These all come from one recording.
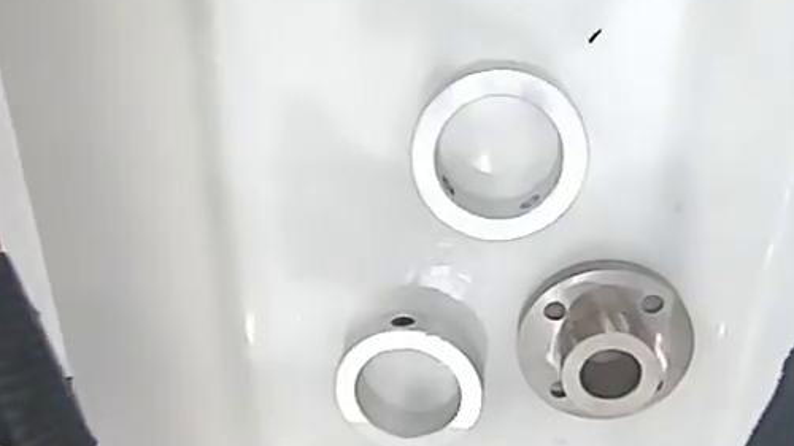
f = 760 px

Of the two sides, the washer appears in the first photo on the right.
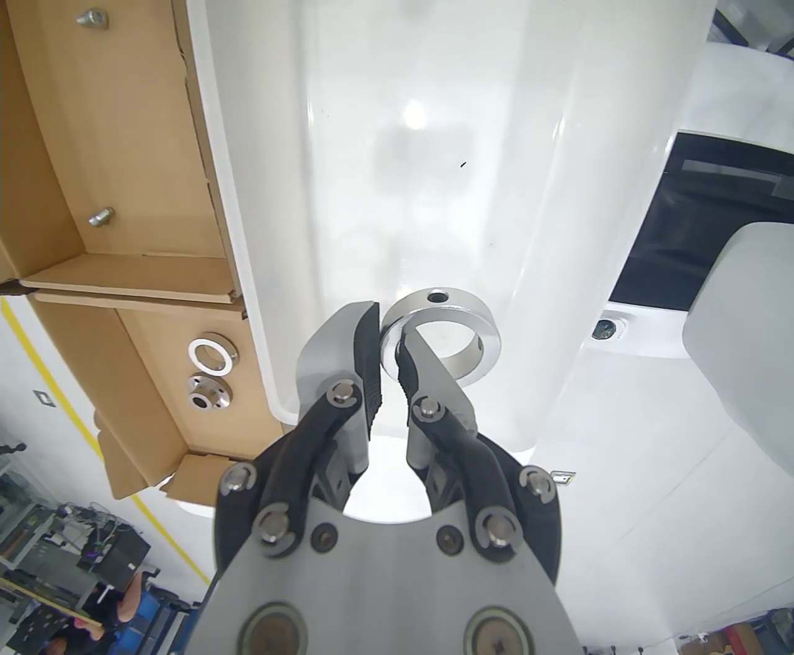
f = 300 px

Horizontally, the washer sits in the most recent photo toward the left.
